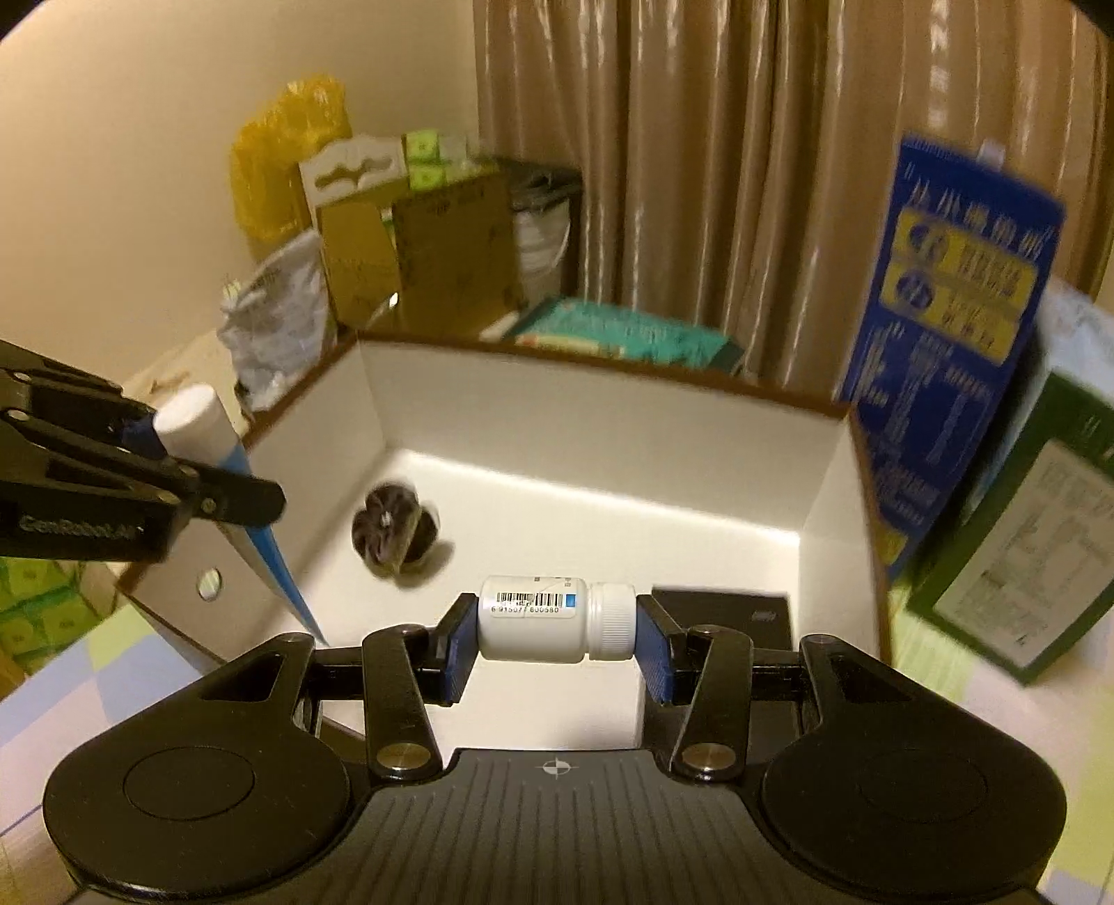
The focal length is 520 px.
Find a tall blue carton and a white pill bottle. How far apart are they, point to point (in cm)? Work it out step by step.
Tall blue carton: at (968, 240), depth ≈ 16.4 cm
White pill bottle: at (543, 620), depth ≈ 12.8 cm
Gap across the image ≈ 24.2 cm
Depth gap = 16.4 − 12.8 = 3.6 cm
Distance = √(gap across the image² + depth gap²) = √(24.2² + 3.6²) = 24.5 cm
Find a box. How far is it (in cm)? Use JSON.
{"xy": [551, 463], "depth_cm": 36.6}
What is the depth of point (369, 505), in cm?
32.6
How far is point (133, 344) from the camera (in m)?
1.083
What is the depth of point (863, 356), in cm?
24.3
